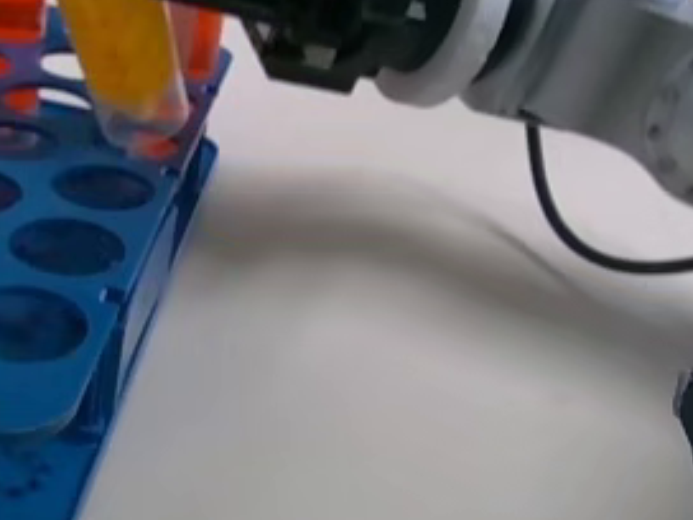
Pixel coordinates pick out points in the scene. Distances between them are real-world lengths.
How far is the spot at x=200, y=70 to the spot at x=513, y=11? 10.7 centimeters
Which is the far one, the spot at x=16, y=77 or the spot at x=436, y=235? the spot at x=436, y=235
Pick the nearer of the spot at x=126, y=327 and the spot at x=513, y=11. the spot at x=126, y=327
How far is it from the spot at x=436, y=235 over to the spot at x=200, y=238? 9.7 centimeters
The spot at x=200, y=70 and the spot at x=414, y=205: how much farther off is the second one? 6.8 centimeters
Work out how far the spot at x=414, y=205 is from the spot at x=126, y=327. 19.6 centimeters
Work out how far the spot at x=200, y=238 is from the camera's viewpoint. 35.1 centimeters
